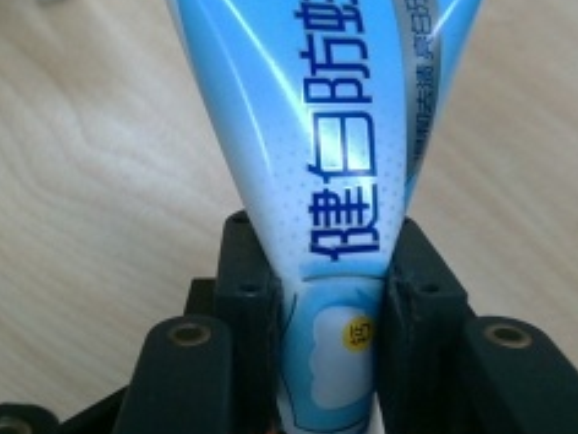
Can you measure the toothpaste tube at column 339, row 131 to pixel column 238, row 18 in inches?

0.8 inches

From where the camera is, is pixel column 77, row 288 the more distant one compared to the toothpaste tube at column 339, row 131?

Yes

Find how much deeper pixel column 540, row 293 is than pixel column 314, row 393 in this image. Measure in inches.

5.8 inches

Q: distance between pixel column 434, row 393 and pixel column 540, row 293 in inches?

7.0 inches

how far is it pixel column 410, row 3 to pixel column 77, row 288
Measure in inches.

6.5 inches

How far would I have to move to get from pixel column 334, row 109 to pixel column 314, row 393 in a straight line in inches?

1.7 inches

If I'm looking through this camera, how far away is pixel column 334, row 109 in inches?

3.0 inches

